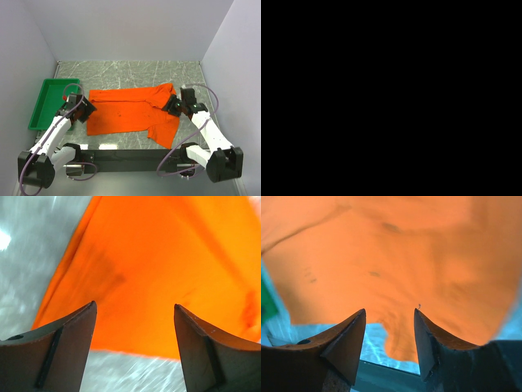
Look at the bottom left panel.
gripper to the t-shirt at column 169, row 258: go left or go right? The t-shirt at column 169, row 258 lies to the gripper's right.
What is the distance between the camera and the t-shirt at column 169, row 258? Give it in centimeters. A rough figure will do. The distance from the camera to the t-shirt at column 169, row 258 comes out to 24 cm.
